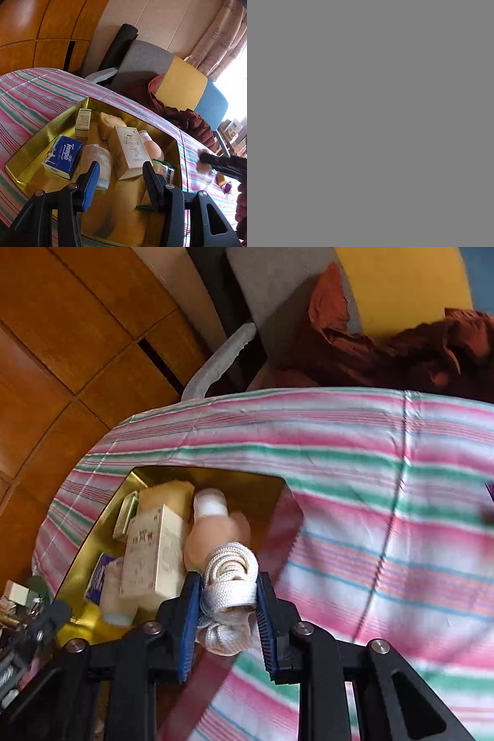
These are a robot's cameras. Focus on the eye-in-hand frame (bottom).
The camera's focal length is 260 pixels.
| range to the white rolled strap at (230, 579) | 101 mm. |
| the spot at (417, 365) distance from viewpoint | 392 mm. |
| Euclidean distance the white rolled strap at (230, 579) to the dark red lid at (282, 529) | 109 mm. |
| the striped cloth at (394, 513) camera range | 201 mm. |
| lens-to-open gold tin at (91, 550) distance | 326 mm. |
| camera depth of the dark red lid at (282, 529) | 203 mm. |
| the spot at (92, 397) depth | 808 mm. |
